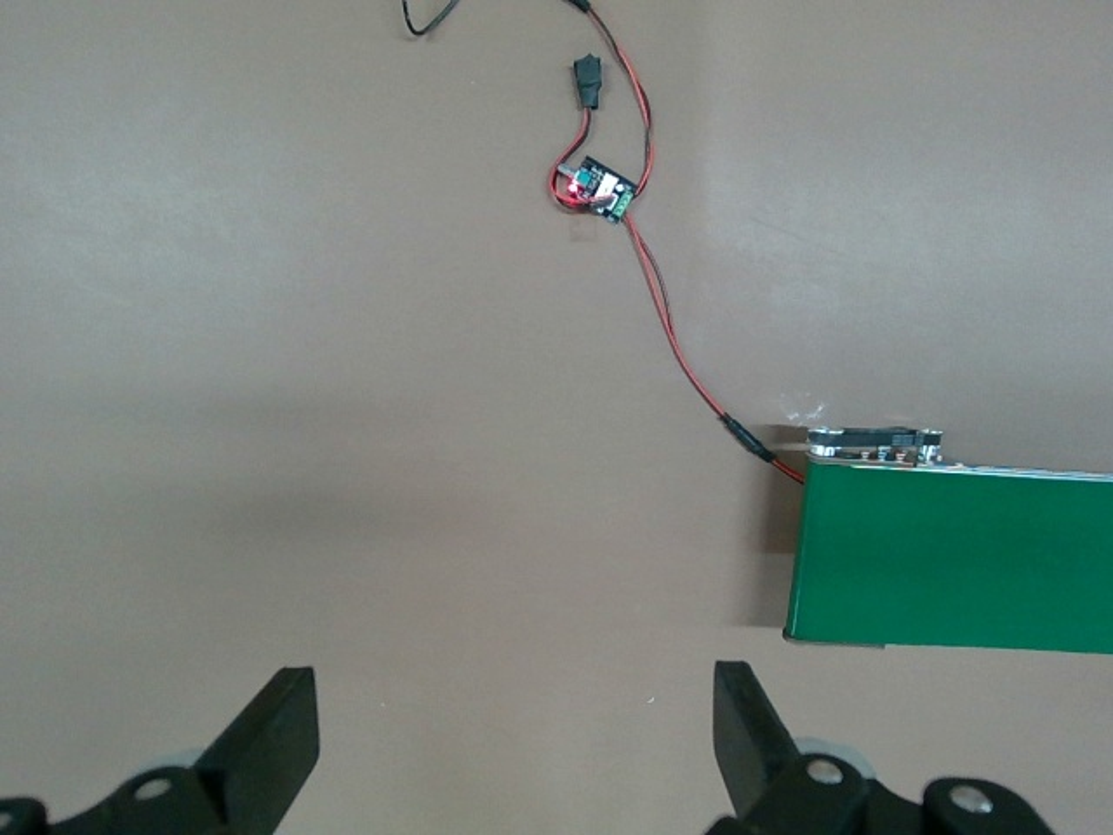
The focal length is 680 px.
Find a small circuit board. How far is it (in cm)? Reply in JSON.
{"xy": [597, 183], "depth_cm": 54.4}
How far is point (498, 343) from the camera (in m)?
0.573
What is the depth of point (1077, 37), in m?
0.540
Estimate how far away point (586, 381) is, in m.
0.581
